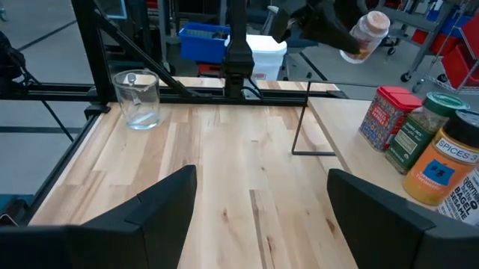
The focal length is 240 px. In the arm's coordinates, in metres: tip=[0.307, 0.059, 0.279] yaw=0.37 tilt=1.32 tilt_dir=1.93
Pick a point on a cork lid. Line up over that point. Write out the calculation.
Cork lid: pixel (378, 22)
Spot straight below the gripper: below the image
Offset right in the image ≈ 0.157 m
Offset up in the image ≈ 0.248 m
Image right, in the arm's axes = (cos(yaw), sin(yaw)) = (cos(0.37), sin(0.37)) = (0.932, 0.362)
Image up, in the arm's axes = (-sin(yaw), cos(yaw)) = (-0.362, 0.932)
Move = offset right * image right + offset up * image up = 0.157 * (0.932, 0.362) + 0.248 * (-0.362, 0.932) = (0.057, 0.288) m
New position = tip + move = (0.307, 0.059) + (0.057, 0.288) = (0.364, 0.347) m
Length of the move = sqrt(0.057^2 + 0.288^2) = 0.294 m
Lined up before moving (within 0.02 m)? 0.294 >= 0.02, so no
